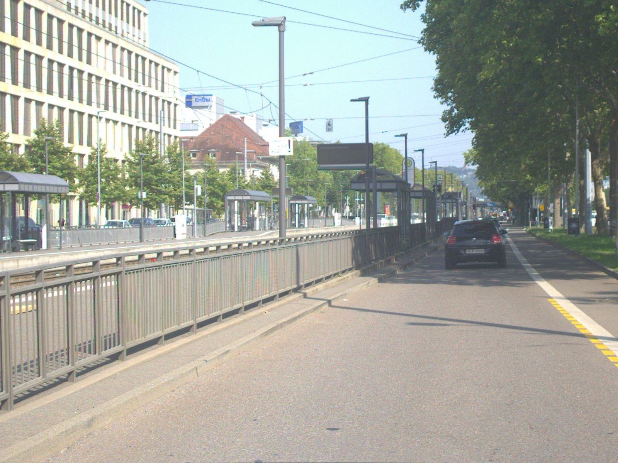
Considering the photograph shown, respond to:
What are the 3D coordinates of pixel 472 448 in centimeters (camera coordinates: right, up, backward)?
(110, -145, -888)

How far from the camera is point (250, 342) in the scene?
14.7 meters

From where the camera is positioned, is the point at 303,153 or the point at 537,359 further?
the point at 303,153

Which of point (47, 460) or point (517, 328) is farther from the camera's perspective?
point (517, 328)

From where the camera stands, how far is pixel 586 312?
72.0ft

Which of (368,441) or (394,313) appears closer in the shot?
(368,441)

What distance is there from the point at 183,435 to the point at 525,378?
4655 mm

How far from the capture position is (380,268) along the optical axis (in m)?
34.2

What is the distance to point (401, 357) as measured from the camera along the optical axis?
14.5 metres

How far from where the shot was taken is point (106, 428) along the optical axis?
356 inches

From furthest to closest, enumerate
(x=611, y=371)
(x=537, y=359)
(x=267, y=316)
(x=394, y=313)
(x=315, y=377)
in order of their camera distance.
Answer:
(x=394, y=313) > (x=267, y=316) > (x=537, y=359) > (x=611, y=371) > (x=315, y=377)

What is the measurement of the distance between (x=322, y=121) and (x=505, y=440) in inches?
1754

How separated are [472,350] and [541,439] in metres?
6.20

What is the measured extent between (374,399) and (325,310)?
891 cm

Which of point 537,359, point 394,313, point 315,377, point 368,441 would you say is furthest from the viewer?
point 394,313

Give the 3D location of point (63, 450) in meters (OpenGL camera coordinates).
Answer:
(-1.51, -1.34, -8.13)

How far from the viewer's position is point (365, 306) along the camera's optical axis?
22535 millimetres

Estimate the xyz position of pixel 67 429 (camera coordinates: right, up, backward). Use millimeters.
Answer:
(-1590, -1298, -8730)

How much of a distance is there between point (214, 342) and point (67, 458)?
20.8 ft

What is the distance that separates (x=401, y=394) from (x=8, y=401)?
3.85 metres

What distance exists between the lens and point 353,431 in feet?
31.1

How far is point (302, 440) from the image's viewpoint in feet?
29.9

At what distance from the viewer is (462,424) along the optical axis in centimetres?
992
